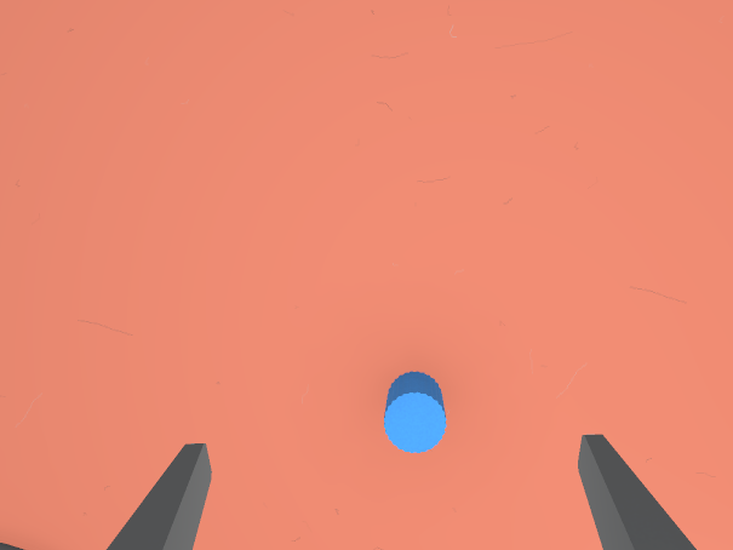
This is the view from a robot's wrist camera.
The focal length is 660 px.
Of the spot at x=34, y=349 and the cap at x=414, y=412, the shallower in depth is the cap at x=414, y=412.
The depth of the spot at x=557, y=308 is 217 mm.
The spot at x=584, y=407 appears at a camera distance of 219 mm.
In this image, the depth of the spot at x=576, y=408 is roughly 219 mm.
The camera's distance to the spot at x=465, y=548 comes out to 226 mm.
